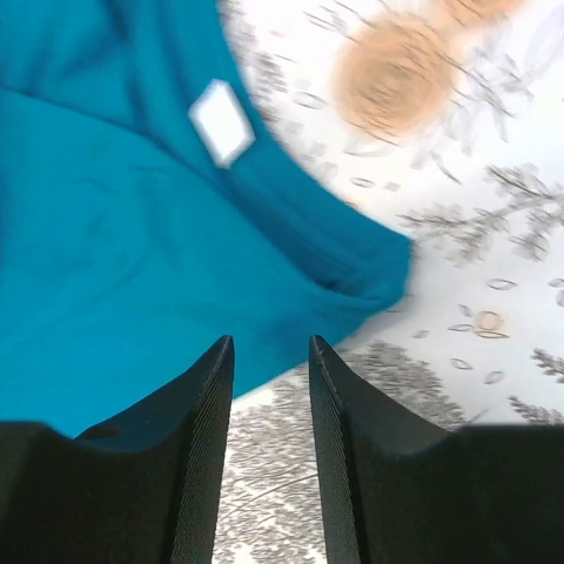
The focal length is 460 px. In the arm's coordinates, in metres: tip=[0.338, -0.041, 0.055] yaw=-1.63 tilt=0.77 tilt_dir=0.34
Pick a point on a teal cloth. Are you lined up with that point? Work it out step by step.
Teal cloth: at (79, 247)
Spot straight below the gripper: (304, 319)
Offset right in the image ≈ -0.108 m
Offset up in the image ≈ 0.025 m
Image right, in the arm's axes = (cos(yaw), sin(yaw)) = (cos(-1.63), sin(-1.63)) = (-0.059, -0.998)
Image up, in the arm's axes = (-sin(yaw), cos(yaw)) = (0.998, -0.059)
Move = offset right × image right + offset up × image up = -0.108 × (-0.059, -0.998) + 0.025 × (0.998, -0.059) = (0.031, 0.106) m
Target = tip + move = (0.338, -0.041) + (0.031, 0.106) = (0.369, 0.065) m
Length of the move = √(0.031² + 0.106²) = 0.110 m
Lined up (within 0.02 m)? 0.110 ≥ 0.02, so no
